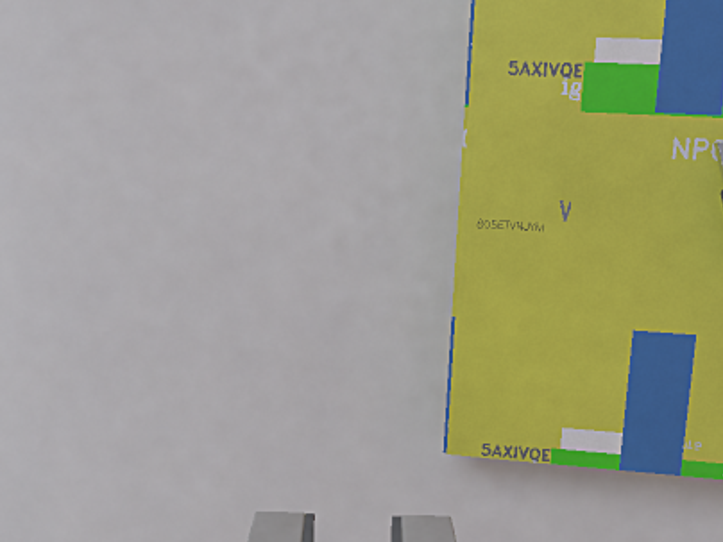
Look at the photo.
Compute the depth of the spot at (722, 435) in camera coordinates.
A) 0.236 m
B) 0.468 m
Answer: A)
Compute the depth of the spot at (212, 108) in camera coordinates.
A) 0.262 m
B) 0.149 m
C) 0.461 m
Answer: A)
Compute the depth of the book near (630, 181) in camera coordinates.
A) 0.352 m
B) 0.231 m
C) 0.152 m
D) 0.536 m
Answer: B)
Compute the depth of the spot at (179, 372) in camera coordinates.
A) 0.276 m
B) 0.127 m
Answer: A)
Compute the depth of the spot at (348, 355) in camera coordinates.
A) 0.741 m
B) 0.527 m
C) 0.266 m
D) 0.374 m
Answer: C)
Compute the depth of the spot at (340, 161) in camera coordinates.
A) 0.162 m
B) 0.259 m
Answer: B)
